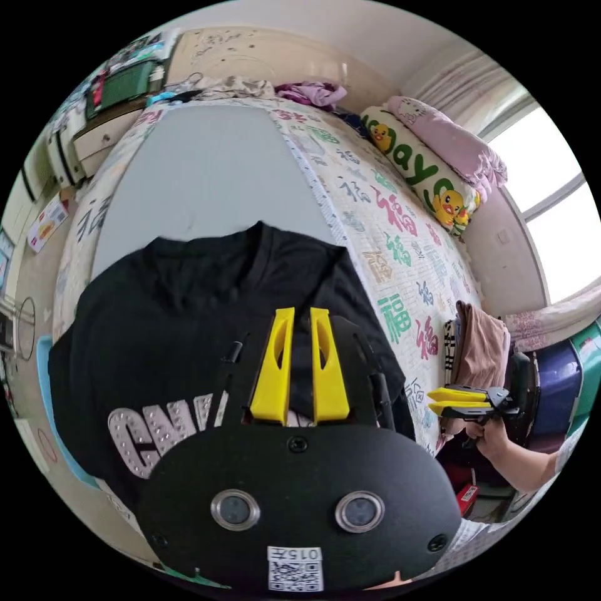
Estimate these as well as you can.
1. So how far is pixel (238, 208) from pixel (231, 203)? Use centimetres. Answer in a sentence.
As the crow flies, pixel (238, 208) to pixel (231, 203) is 1.9 cm.
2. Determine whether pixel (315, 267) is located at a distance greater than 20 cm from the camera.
Yep.
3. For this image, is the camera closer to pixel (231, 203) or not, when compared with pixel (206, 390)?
Nope.
